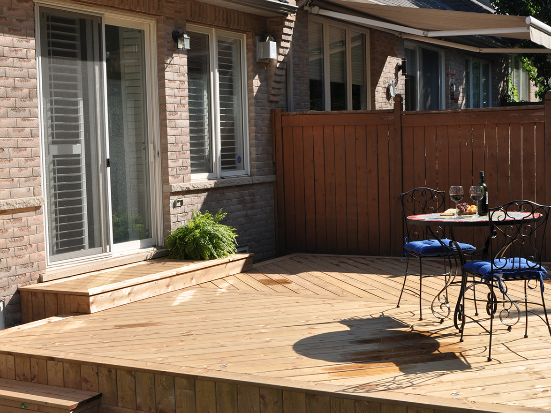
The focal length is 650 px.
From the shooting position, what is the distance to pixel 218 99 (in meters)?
8.01

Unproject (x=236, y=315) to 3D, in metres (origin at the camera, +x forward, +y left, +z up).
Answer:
(5.39, 0.32, -0.90)

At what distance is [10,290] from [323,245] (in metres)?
4.20

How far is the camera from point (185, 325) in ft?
16.8

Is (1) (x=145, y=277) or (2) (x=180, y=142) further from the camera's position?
(2) (x=180, y=142)

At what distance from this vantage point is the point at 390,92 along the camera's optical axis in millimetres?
11099

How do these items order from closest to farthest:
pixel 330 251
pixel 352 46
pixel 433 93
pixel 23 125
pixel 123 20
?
pixel 23 125, pixel 123 20, pixel 330 251, pixel 352 46, pixel 433 93

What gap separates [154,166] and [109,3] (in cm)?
174

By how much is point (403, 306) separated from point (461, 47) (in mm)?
5891

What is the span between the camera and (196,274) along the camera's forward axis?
6.64m

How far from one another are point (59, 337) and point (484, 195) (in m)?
3.40

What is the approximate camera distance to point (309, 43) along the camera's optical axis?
9521 mm

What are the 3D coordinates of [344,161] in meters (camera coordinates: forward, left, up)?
(8.32, -0.89, 0.57)

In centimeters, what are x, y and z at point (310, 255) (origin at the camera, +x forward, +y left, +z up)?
(848, -45, -64)

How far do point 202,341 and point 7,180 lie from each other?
2258 mm

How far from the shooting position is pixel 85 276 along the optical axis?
20.0ft

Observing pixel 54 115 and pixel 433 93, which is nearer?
pixel 54 115

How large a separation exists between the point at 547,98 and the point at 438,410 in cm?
495

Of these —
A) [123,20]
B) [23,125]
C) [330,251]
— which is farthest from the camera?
[330,251]

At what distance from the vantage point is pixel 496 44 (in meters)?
13.5

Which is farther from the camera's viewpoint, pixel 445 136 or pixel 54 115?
pixel 445 136

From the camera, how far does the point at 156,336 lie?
480 cm

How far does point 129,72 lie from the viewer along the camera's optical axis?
688cm
